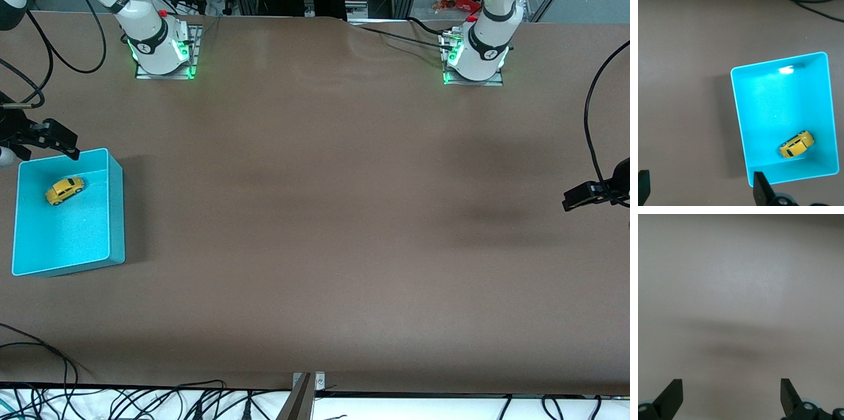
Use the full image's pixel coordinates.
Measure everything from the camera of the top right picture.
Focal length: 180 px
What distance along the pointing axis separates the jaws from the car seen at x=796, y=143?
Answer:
0.347m
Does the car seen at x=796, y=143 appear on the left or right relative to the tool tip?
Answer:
right
